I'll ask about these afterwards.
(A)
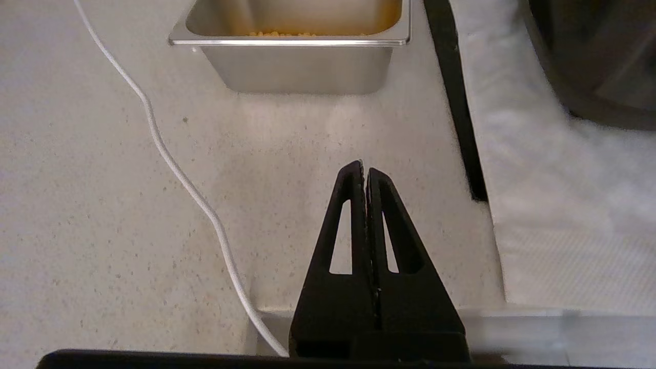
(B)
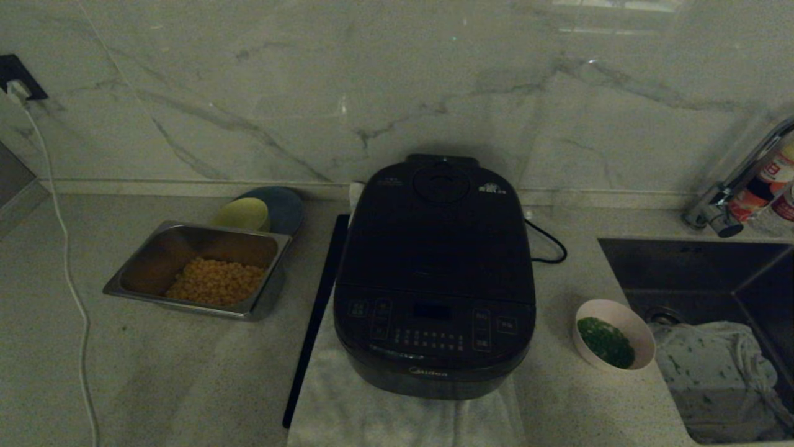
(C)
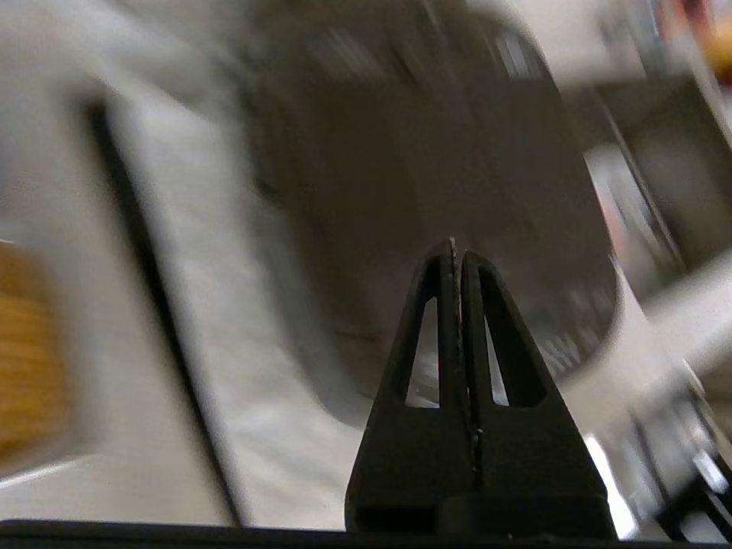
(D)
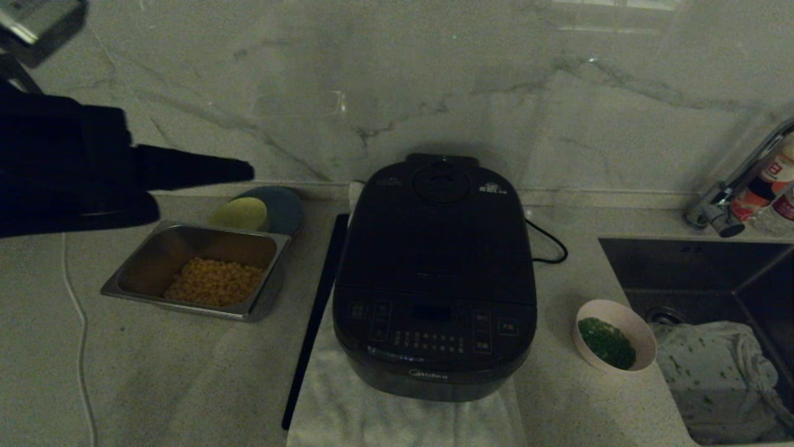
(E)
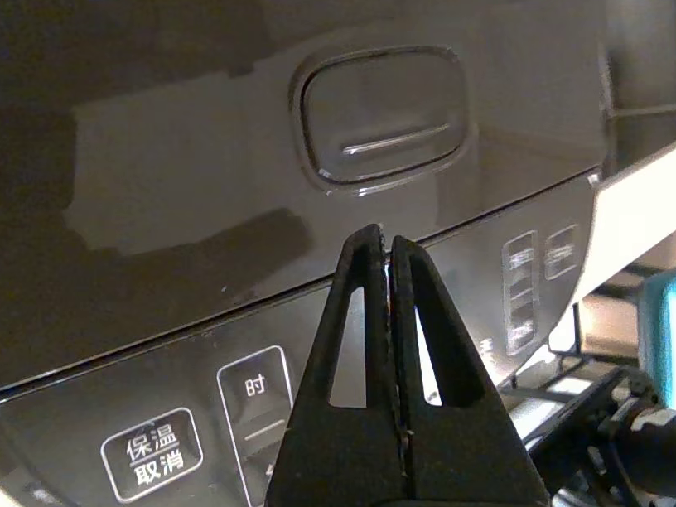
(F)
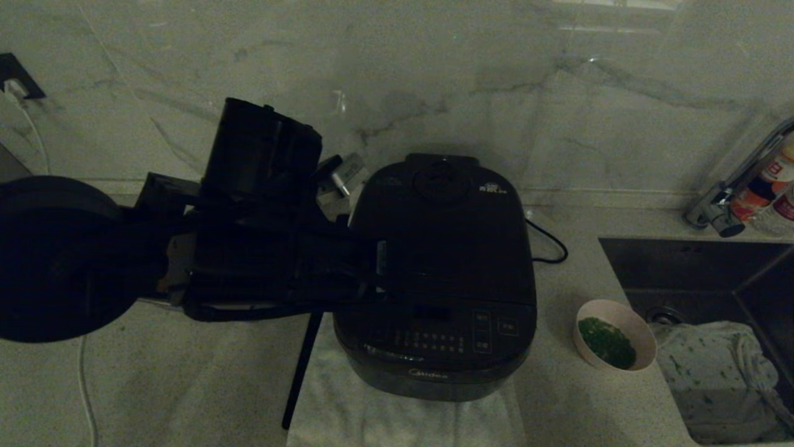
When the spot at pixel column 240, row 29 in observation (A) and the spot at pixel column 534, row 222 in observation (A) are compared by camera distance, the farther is the spot at pixel column 240, row 29 in observation (A).
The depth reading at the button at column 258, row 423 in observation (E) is 14 cm.
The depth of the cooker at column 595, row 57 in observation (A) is 28 cm.
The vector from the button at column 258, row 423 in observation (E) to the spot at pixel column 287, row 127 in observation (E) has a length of 8 cm.
